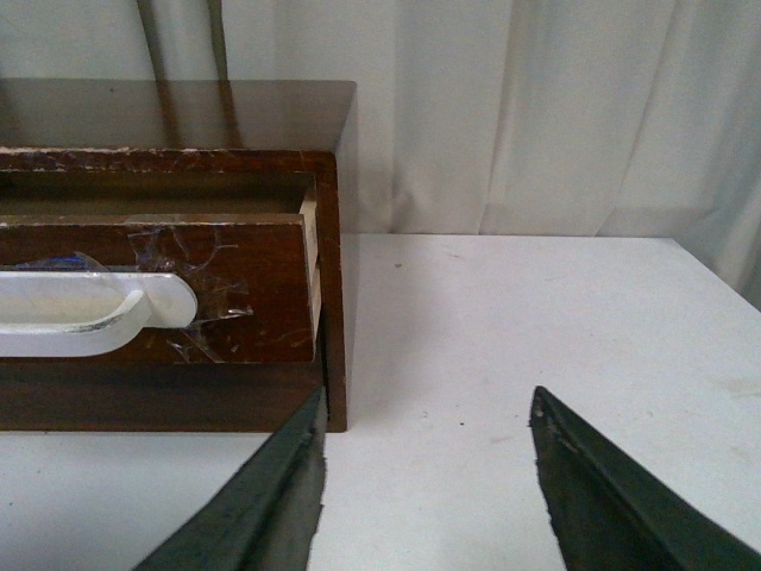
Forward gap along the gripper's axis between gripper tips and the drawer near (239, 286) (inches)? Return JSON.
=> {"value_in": 4.6}
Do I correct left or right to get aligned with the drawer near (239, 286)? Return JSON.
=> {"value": "left"}
